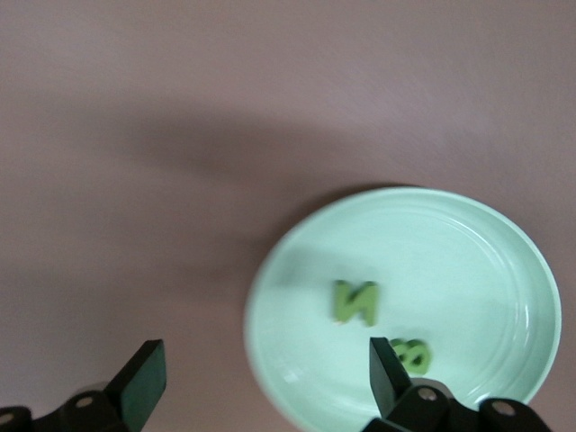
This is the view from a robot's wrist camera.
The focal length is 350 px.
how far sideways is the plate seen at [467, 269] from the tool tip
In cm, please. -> Roughly 13.1 cm to the right.
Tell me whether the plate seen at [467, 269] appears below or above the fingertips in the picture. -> In the picture, the plate seen at [467, 269] is above the fingertips.
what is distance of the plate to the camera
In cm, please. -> Close to 23.4 cm.
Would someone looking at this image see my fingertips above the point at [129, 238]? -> No.
